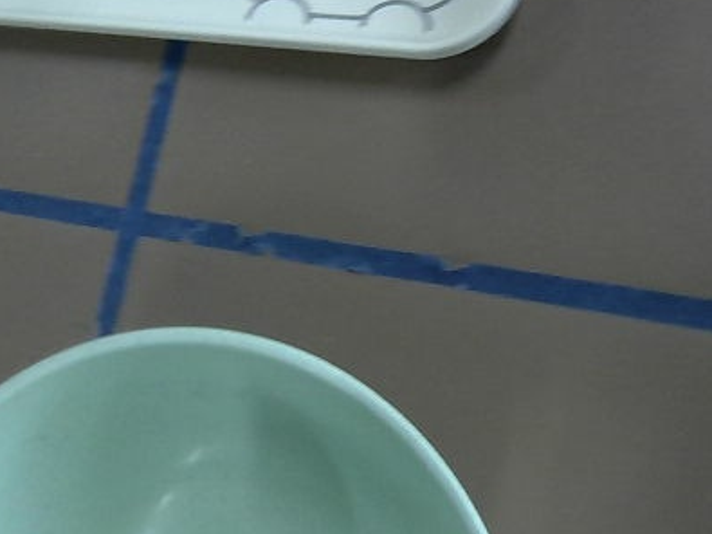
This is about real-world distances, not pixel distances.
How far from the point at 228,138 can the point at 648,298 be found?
170 mm

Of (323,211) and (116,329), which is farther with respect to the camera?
(116,329)

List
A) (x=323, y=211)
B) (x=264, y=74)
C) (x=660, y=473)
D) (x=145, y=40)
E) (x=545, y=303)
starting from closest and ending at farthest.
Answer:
(x=660, y=473)
(x=545, y=303)
(x=323, y=211)
(x=264, y=74)
(x=145, y=40)

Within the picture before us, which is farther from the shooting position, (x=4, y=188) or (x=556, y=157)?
(x=4, y=188)

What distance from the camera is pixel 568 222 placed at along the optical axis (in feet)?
0.894

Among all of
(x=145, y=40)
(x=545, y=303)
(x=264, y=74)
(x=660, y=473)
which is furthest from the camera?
(x=145, y=40)

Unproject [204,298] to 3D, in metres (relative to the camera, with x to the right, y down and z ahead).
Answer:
(-0.056, 0.012, 0.319)

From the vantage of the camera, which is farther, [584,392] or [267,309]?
[267,309]

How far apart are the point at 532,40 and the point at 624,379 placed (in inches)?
4.84

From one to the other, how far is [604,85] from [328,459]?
6.30 inches

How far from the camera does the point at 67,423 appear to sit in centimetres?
19.9

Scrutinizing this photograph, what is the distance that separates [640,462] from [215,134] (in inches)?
7.83

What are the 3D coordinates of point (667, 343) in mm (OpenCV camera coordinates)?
(97, 24, 253)

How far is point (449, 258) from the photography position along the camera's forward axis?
0.938 ft

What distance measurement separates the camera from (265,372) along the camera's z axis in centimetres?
19.1

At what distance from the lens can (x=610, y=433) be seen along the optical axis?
255mm

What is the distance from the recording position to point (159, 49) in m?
0.352

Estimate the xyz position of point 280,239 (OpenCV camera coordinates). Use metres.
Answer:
(-0.028, -0.010, 0.312)

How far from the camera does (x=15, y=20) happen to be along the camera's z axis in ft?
1.218

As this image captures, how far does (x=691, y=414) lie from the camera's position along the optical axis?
24.7cm

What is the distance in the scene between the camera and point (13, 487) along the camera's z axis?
200mm

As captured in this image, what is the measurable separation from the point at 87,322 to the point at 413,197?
0.138m

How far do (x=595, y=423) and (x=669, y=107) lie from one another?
10.7cm
